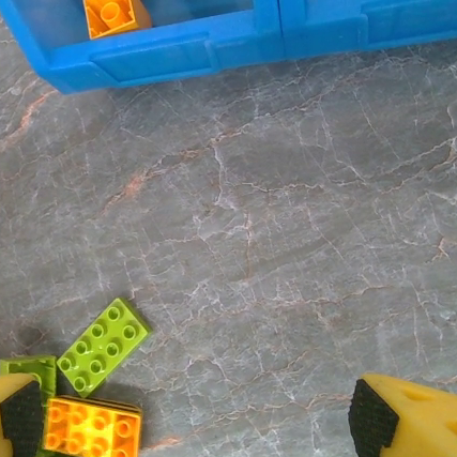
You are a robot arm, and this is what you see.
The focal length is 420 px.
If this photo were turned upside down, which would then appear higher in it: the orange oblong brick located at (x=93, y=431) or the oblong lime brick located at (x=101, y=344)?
the orange oblong brick
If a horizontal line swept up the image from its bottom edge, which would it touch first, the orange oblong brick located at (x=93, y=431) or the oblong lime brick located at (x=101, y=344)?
the orange oblong brick
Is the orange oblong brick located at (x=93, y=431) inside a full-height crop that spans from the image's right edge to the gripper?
no
